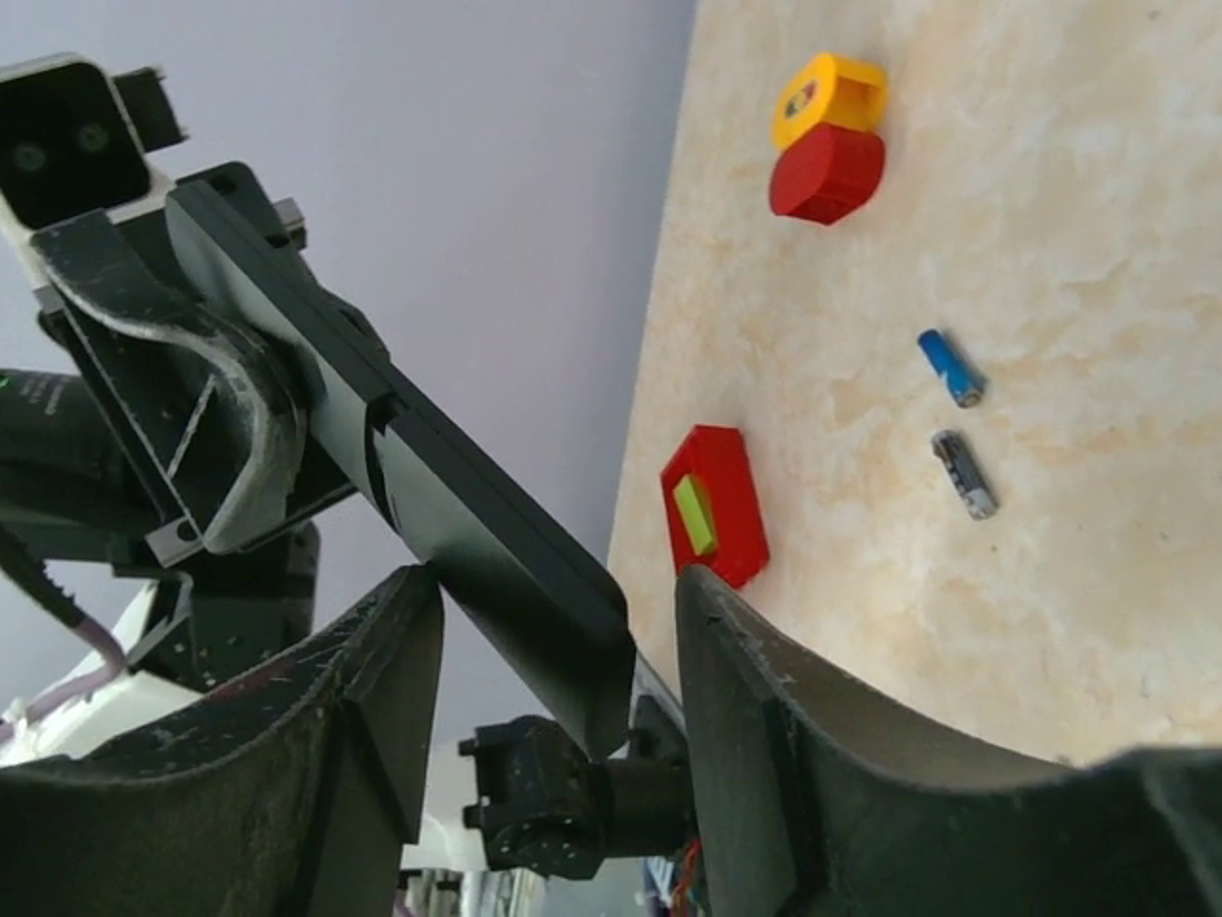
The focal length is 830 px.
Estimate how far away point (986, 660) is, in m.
0.329
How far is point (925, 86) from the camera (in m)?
0.396
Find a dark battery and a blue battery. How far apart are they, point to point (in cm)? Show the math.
Dark battery: at (949, 447), depth ≈ 34.9 cm
Blue battery: at (961, 381), depth ≈ 34.5 cm
Offset across the image ≈ 2.8 cm
Depth offset = 34.9 - 34.5 = 0.4 cm
Distance = sqrt(offset across the image^2 + depth offset^2) = sqrt(2.8^2 + 0.4^2) = 2.8 cm
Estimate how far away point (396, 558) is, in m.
0.794
